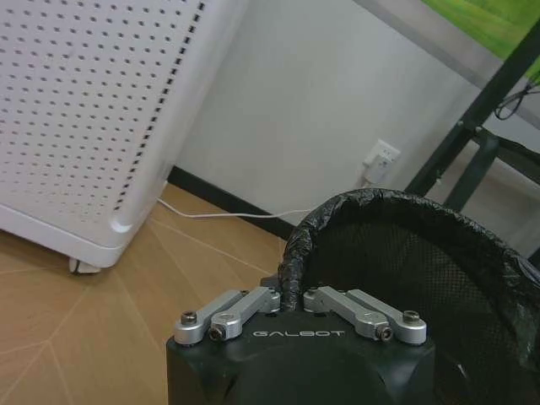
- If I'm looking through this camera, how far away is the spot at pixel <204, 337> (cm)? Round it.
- The estimated depth of the spot at pixel <204, 337> from the camera is 14 cm.
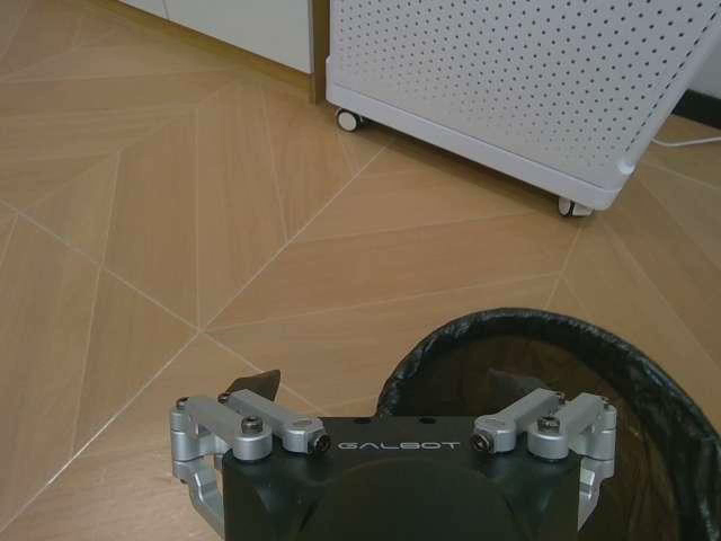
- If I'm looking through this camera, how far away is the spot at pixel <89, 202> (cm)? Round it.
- The estimated depth of the spot at pixel <89, 202> from the camera is 75 cm.
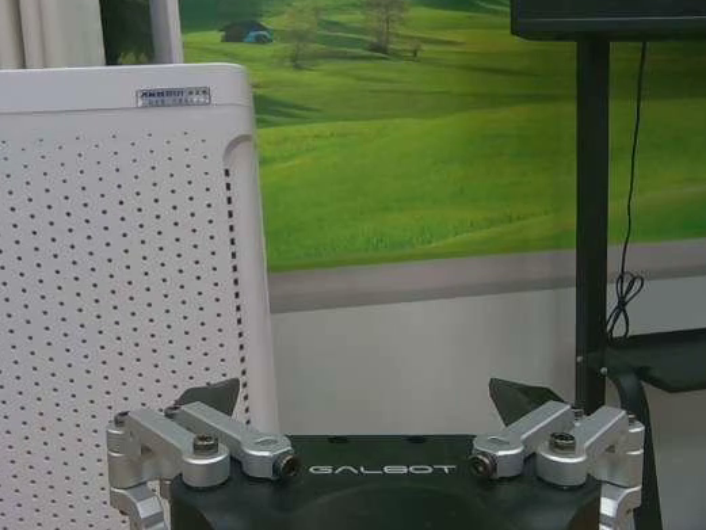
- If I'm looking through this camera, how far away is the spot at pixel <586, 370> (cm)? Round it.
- The estimated depth of the spot at pixel <586, 370> from the camera is 103 cm.
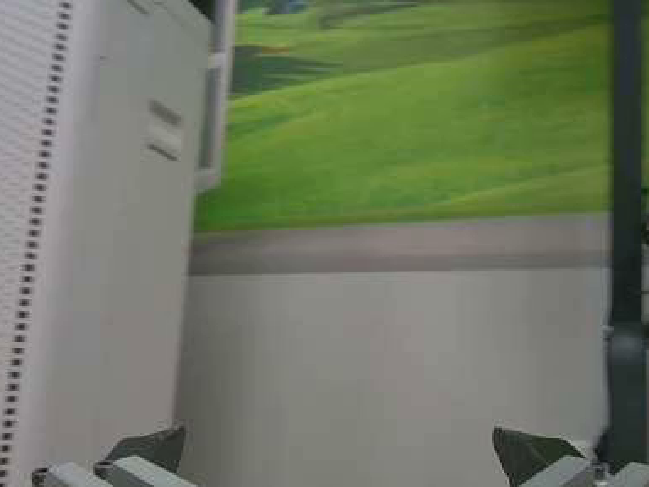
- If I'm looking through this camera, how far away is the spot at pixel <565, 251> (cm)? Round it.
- The estimated depth of the spot at pixel <565, 251> from the camera is 102 cm.
